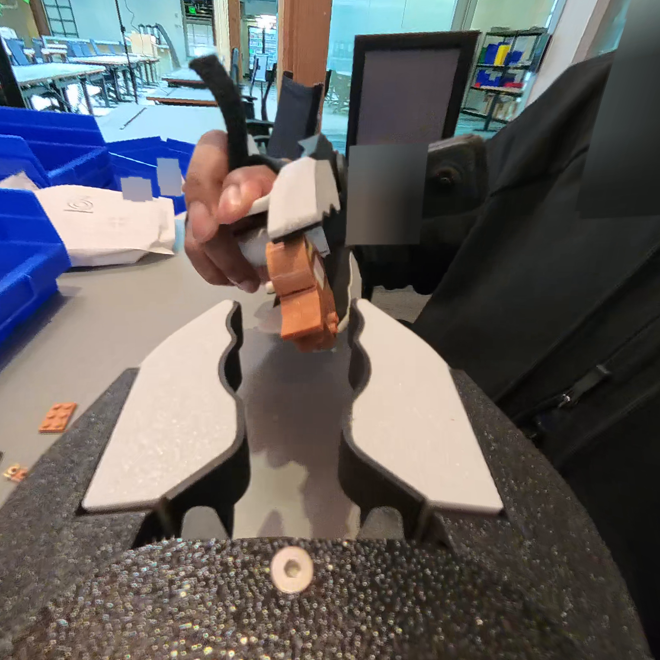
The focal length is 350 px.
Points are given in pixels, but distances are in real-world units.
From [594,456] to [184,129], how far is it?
188.3 cm

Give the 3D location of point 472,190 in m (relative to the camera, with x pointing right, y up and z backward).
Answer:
(0.086, 0.087, -0.228)

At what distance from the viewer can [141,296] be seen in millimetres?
364

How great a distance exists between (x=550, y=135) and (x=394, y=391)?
0.333 meters

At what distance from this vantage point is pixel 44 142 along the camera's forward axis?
586 mm

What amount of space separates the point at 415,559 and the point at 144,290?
0.400 metres

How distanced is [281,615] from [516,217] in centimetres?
36.1

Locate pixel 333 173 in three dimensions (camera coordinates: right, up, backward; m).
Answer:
(0.000, 0.089, -0.199)

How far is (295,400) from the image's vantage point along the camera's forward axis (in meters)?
0.279

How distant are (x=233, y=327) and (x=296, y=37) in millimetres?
1644

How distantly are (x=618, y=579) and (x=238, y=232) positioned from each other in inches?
7.95

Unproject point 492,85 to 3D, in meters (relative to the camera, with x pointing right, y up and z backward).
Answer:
(2.036, 3.150, -4.757)

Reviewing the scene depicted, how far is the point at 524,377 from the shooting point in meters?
0.271

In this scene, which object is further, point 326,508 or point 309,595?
point 326,508

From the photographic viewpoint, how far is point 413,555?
52 millimetres

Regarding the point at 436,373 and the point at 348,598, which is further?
the point at 436,373

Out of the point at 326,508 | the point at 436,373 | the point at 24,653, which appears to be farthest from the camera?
the point at 326,508

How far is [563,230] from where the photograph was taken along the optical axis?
0.953 feet

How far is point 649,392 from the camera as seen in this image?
207 millimetres

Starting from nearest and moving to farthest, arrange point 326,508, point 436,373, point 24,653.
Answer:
1. point 24,653
2. point 436,373
3. point 326,508

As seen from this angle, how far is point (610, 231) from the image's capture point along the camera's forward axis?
0.261 metres

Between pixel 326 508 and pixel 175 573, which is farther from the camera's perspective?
pixel 326 508

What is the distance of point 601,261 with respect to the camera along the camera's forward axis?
25.8 centimetres
